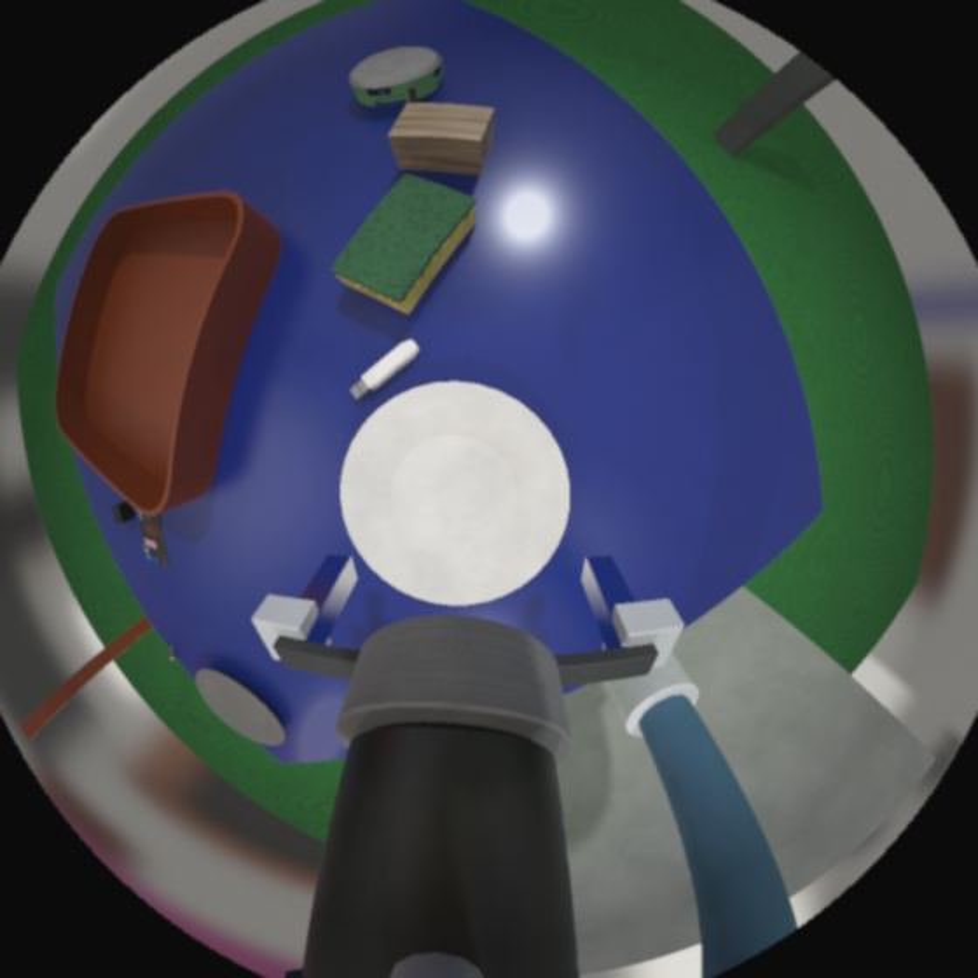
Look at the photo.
The bin at (163, 341) is positioned to the gripper's left.
Measured from the fingertips, the plate at (454, 493) is eight centimetres away.
Relative to where the gripper currently aims, the plate at (240, 708) lies thirty-two centimetres left and twenty-nine centimetres down.
The move that takes the tool tip to the plug at (385, 369), in its own frame, is six centimetres left, nine centimetres up and nine centimetres forward.
The surface at (304, 264) lies to the gripper's left.
To reach the card at (154, 538), the hand has to go left.
Of the block at (123, 512) and the sponge at (406, 241), the one closer to the gripper's fingertips is the sponge.
You point straight at the block at (442, 137) after moving two centimetres left and twenty-six centimetres up.
